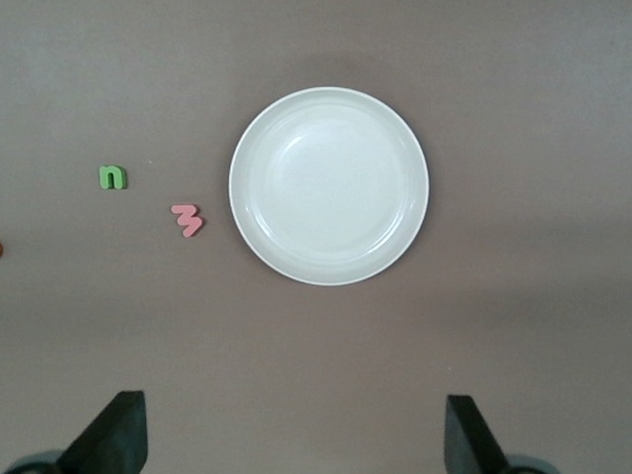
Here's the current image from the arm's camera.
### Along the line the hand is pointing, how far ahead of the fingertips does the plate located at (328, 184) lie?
around 37.0 cm

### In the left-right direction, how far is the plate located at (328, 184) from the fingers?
0.9 cm to the right

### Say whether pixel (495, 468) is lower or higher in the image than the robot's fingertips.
lower

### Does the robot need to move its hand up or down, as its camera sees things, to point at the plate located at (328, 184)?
up

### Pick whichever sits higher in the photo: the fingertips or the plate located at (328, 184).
the plate located at (328, 184)

